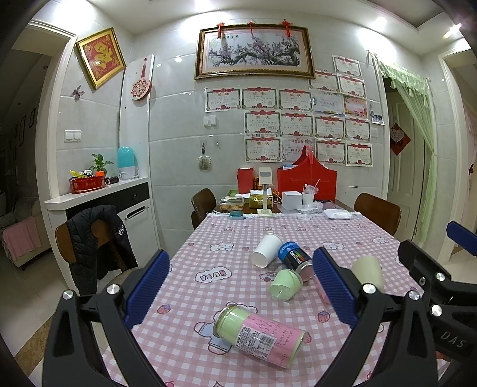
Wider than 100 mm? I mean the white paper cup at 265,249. No.
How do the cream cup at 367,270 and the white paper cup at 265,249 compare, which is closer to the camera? The cream cup is closest.
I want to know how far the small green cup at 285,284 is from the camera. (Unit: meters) It's about 0.331 m away.
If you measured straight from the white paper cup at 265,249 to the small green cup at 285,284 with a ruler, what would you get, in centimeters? Around 14.4 cm.
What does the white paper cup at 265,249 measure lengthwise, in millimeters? It comes to about 104 mm.
